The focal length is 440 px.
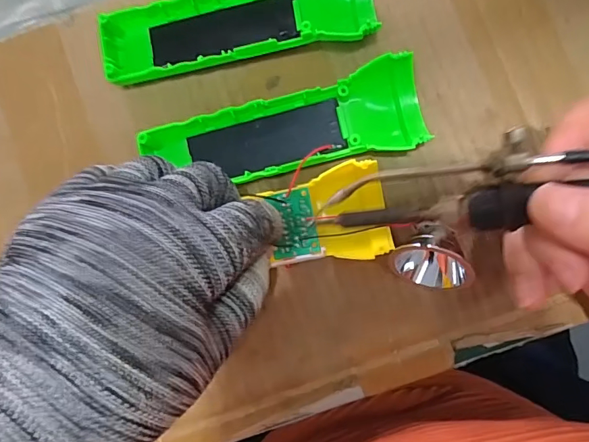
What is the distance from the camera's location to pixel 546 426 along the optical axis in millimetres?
206

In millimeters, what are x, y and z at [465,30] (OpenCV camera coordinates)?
(103, -115, 263)

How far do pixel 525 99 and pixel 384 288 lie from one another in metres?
0.14

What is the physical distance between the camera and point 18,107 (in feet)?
0.94

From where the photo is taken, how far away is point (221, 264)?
0.16 m

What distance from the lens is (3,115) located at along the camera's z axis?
0.945ft

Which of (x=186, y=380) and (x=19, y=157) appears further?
(x=19, y=157)

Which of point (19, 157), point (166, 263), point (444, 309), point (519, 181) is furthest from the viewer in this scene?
point (19, 157)

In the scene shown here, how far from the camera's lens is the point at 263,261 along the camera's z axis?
0.21m

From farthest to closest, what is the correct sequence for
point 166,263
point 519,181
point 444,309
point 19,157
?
point 19,157 → point 444,309 → point 519,181 → point 166,263

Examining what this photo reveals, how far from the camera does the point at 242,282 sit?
0.658 ft

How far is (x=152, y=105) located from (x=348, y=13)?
133 mm

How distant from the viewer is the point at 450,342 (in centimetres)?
25.1

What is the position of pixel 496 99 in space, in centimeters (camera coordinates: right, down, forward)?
(11.9, -7.2, 25.7)

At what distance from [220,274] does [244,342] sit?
114 mm

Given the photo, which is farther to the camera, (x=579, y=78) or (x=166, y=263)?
(x=579, y=78)

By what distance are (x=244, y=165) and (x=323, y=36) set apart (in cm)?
8.8

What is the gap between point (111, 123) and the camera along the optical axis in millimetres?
282

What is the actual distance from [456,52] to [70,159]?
245 mm

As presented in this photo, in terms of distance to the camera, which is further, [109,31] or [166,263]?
[109,31]

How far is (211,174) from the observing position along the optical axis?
0.19m

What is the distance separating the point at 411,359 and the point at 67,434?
178 mm

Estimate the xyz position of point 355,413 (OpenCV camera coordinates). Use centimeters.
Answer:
(4.5, 14.1, 32.3)
